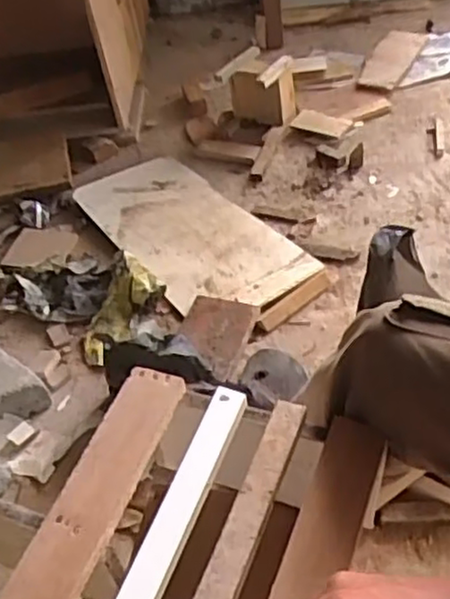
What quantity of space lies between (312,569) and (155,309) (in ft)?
2.672

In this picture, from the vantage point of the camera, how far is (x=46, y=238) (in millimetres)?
1479

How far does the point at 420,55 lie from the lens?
1785 mm

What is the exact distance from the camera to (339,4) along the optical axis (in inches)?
79.73

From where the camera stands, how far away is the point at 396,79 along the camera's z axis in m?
1.738

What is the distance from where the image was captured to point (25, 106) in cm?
171.5

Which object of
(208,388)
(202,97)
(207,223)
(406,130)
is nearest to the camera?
(208,388)

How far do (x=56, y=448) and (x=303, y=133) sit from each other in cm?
92.8

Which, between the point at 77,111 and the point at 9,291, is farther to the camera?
the point at 77,111

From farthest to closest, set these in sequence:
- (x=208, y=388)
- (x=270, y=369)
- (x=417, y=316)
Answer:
(x=270, y=369) → (x=208, y=388) → (x=417, y=316)

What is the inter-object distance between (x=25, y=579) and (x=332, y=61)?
157.6 cm

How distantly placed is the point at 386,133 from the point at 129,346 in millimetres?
888

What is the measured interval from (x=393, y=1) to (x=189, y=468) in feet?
5.881

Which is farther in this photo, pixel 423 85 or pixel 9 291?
pixel 423 85

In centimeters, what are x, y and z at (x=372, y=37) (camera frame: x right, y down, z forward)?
(39.1, -69.3, 186.7)

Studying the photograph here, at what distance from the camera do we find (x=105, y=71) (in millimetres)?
1826

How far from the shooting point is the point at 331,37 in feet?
6.231

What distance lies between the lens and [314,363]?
114.4cm

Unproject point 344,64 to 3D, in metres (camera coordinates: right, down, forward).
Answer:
(0.308, -0.599, 1.806)

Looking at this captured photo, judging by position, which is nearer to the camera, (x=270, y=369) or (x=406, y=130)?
(x=270, y=369)

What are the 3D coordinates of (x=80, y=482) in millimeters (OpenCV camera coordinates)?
(-123, 158, 601)

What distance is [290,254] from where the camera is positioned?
1.340 meters

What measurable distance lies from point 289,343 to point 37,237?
0.624 m
